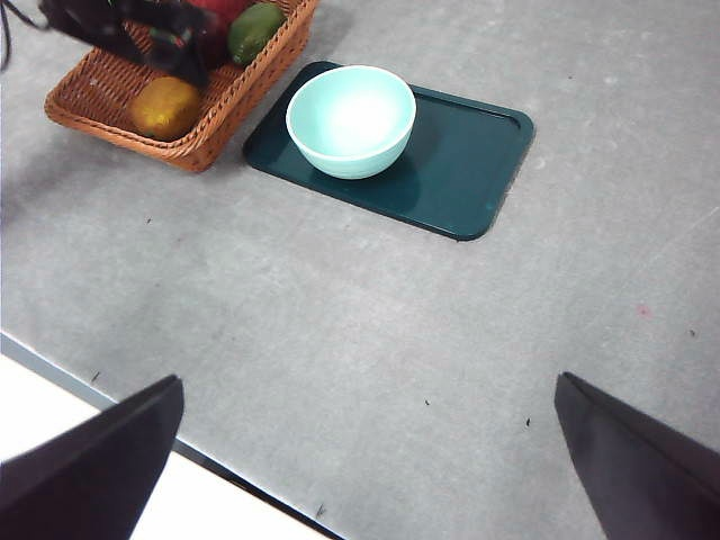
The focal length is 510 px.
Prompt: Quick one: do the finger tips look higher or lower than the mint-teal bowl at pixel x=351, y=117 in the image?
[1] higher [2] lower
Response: 2

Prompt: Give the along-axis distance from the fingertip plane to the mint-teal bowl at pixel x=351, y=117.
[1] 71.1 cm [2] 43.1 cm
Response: 2

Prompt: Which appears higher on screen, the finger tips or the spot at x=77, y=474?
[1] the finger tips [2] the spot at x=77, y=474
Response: 1

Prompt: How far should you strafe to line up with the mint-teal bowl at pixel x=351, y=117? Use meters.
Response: Left 0.018 m

